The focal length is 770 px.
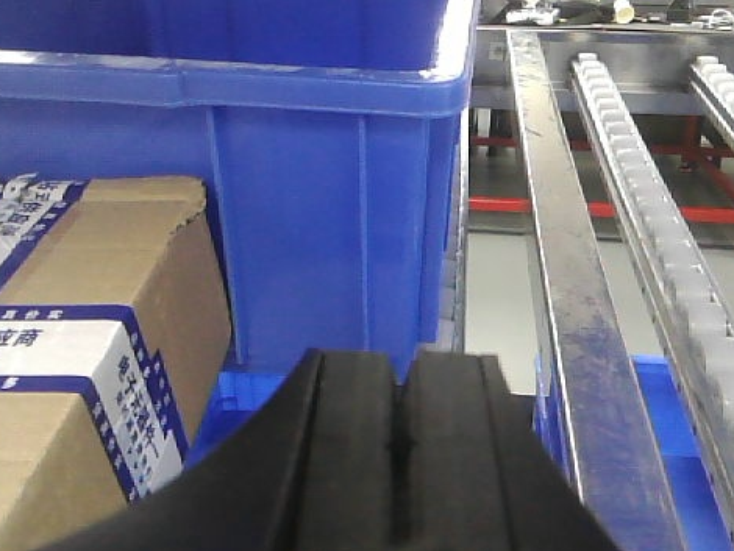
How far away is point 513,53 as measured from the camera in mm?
895

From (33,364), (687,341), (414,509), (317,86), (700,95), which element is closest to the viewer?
(414,509)

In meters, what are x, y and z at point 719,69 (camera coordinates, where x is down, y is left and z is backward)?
(-0.254, -0.434, -0.936)

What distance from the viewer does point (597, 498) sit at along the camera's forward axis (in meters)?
0.307

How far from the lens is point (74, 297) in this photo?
0.275m

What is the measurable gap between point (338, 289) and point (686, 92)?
0.815 meters

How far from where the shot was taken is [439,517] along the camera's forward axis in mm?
81

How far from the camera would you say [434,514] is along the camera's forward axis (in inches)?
3.22

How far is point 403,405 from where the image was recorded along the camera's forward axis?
0.344 ft

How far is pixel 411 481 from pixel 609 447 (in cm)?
25.4

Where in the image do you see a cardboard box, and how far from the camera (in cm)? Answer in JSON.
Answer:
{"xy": [44, 351], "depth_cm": 25.5}

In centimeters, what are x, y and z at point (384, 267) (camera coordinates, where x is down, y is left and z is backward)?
(-0.4, -0.8, -35.3)

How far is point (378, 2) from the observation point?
2.284 feet

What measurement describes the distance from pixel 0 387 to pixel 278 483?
7.08 inches

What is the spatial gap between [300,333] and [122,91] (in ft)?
0.449

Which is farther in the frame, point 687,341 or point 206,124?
point 687,341

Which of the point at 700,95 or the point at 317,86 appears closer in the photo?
the point at 317,86

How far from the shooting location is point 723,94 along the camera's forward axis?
86.1cm
